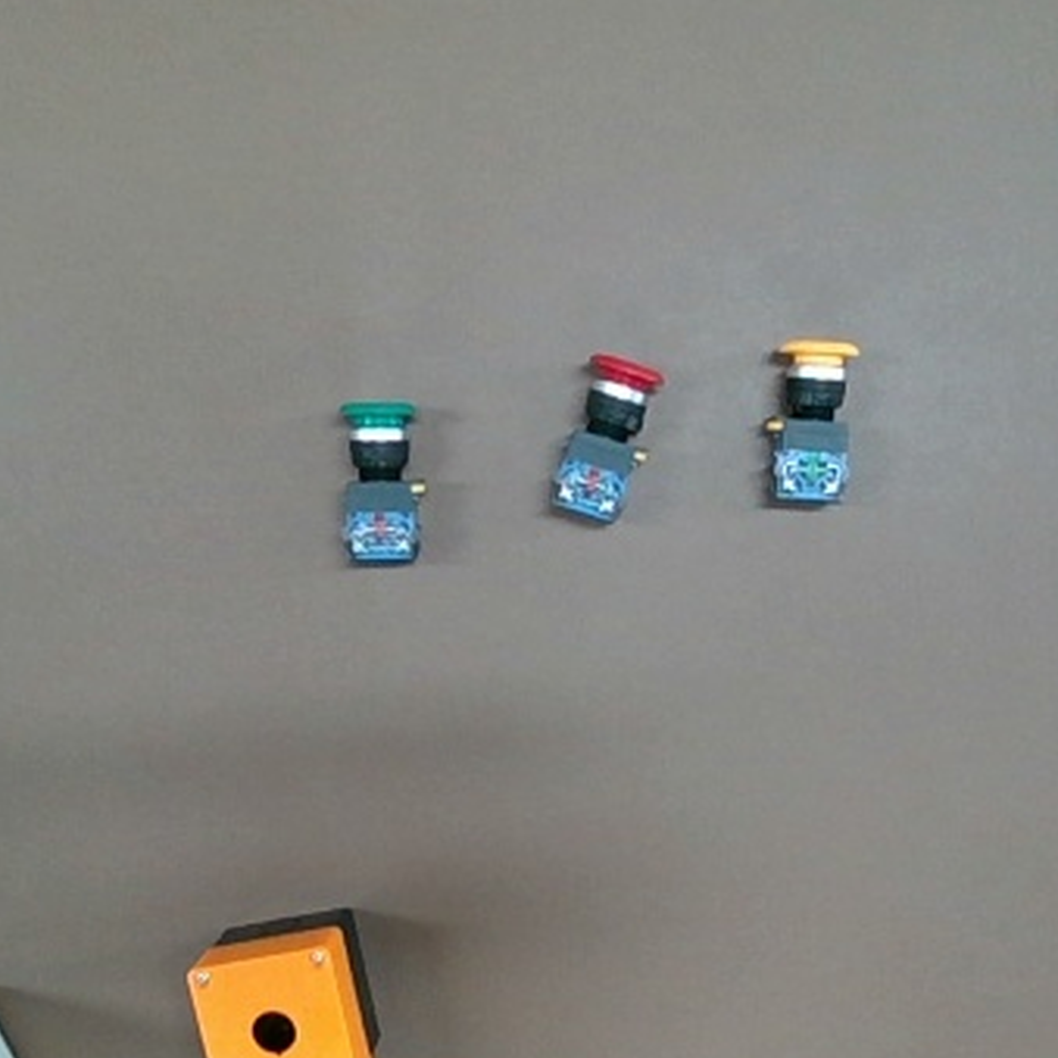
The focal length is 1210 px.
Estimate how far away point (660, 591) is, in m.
0.625
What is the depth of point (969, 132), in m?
0.591
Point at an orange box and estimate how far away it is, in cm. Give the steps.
Pixel: (285, 1012)
Edges: (201, 1030), (369, 996)
Apparent size = √((369 − 201)² + (1030 − 996)²) = 171 px
Physical size ≈ 8.3 cm
Distance from the camera = focal length × physical size / apparent size = 1210 × 8.3 / 171 = 58.7 cm
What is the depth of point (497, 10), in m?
0.582
